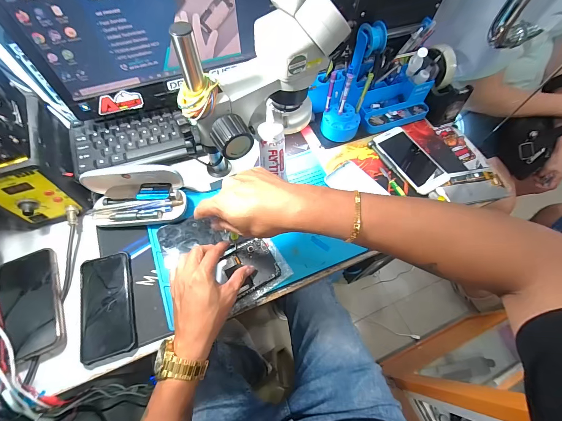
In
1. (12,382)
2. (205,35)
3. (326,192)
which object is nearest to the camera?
(326,192)

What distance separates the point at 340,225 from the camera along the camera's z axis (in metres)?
0.271

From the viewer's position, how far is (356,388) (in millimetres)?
495

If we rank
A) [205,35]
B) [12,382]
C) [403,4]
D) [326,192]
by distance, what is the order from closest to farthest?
[326,192]
[12,382]
[205,35]
[403,4]

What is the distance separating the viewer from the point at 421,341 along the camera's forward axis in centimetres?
102.7

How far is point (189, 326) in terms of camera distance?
1.121ft

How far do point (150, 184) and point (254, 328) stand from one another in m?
0.781

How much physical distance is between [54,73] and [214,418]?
61.2 centimetres

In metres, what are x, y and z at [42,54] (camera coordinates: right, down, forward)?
(-0.316, -0.207, 0.362)

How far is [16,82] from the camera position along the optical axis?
0.409 meters

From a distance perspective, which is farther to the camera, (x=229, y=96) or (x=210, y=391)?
(x=210, y=391)

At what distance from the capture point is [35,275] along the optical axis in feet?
1.518

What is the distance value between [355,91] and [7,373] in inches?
27.44

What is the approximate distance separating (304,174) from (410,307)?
3.307ft

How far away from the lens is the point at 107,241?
455mm

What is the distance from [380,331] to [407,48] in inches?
39.70

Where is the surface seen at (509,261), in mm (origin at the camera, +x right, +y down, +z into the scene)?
(196, 44, 234)

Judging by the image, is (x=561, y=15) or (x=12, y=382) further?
(x=561, y=15)

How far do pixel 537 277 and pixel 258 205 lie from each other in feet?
0.821

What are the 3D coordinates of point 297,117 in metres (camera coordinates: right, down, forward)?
(0.026, -0.151, 0.446)

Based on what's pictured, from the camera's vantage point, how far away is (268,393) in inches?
23.84

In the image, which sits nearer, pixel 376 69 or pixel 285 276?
pixel 285 276

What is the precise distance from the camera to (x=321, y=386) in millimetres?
492
